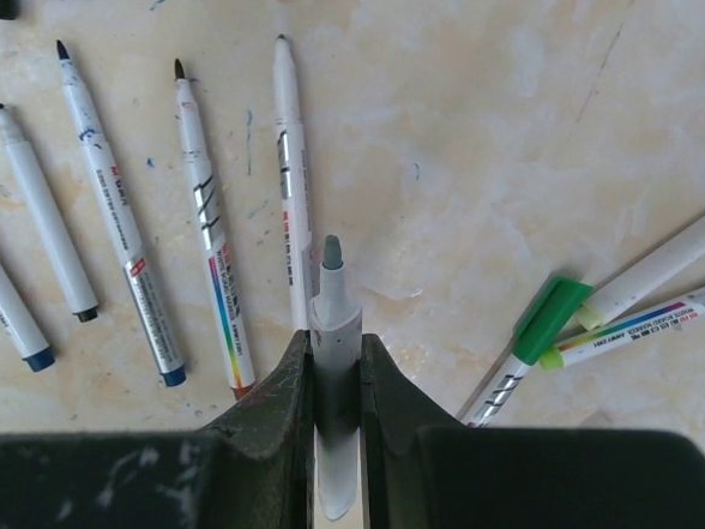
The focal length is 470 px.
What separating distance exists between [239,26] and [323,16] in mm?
31

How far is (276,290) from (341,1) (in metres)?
0.11

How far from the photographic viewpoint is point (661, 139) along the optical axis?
188 mm

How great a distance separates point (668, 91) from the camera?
0.603 ft

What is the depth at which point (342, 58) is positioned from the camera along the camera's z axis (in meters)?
0.18

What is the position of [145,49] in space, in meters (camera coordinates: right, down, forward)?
(-0.075, -0.078, 0.172)

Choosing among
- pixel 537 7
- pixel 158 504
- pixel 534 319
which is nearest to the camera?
pixel 158 504

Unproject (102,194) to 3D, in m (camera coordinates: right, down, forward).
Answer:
(-0.092, -0.026, 0.174)

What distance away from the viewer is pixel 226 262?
18.5 cm

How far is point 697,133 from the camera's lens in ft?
0.62

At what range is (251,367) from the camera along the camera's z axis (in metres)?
0.20

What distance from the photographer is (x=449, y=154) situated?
0.610 feet

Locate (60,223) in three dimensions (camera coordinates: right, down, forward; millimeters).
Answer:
(-112, -16, 181)

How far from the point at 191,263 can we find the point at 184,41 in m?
0.08

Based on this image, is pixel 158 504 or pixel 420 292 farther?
pixel 420 292

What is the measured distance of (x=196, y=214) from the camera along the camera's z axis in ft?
0.58

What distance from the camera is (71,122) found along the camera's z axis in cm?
17.6

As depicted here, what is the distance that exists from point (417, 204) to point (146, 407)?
0.483 ft

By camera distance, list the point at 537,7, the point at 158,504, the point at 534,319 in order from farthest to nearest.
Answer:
1. the point at 534,319
2. the point at 537,7
3. the point at 158,504

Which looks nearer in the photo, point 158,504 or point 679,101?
point 158,504

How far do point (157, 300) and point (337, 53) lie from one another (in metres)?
0.12

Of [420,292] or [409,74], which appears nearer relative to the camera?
[409,74]

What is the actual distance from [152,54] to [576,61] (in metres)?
0.16
